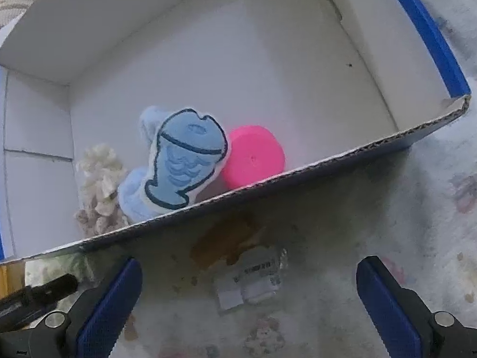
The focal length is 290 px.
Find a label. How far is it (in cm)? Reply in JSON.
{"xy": [251, 278], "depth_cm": 19.5}
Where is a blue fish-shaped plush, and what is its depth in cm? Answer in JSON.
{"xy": [184, 157], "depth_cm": 15.4}
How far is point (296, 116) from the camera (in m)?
0.209
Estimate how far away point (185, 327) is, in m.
0.204
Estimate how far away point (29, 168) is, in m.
0.243
